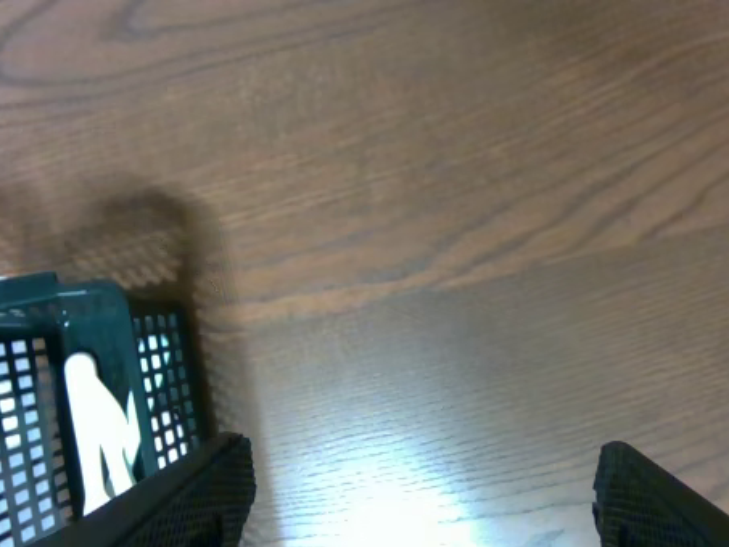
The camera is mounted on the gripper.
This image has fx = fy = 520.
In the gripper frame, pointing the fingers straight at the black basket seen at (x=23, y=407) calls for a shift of 276 millimetres left and 153 millimetres down.
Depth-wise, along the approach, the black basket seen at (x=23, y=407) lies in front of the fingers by 217 millimetres.
